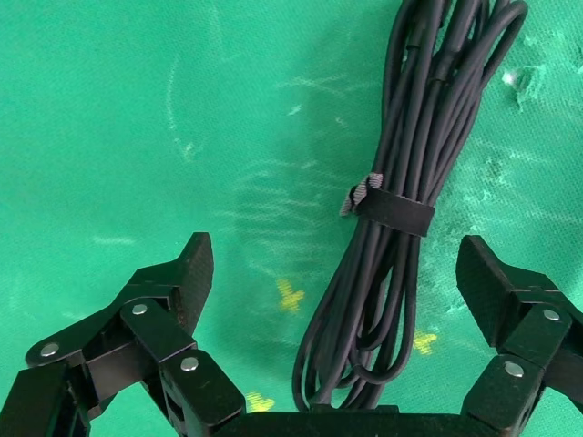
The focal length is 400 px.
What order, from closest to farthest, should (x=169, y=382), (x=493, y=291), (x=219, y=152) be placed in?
(x=169, y=382), (x=493, y=291), (x=219, y=152)

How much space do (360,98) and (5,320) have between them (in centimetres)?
19.2

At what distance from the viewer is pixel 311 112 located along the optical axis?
154 mm

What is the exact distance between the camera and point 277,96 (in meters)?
0.155

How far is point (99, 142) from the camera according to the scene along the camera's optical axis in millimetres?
168

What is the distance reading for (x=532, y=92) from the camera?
14.1 cm

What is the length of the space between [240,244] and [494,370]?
112 millimetres

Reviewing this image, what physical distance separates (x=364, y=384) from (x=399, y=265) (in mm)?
53

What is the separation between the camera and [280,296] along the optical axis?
172 millimetres

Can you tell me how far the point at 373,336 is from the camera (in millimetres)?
145

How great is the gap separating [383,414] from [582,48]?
0.480 ft

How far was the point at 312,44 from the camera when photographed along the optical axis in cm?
14.9

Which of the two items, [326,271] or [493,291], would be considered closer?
[493,291]

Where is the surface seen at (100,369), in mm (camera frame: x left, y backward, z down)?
(47, -100, 37)

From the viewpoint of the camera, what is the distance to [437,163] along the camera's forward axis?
13.5 centimetres

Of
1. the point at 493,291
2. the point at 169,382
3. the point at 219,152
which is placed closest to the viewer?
the point at 169,382

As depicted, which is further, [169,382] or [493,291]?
[493,291]

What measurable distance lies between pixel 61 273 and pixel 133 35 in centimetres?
10.9

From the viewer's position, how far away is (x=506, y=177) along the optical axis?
0.149 meters

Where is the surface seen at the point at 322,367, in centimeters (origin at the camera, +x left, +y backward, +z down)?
(-1.2, -14.9, 5.7)

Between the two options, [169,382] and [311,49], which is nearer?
[169,382]

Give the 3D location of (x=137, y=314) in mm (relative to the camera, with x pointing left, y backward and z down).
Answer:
(40, -105, 25)

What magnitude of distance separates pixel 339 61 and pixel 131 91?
0.083 m
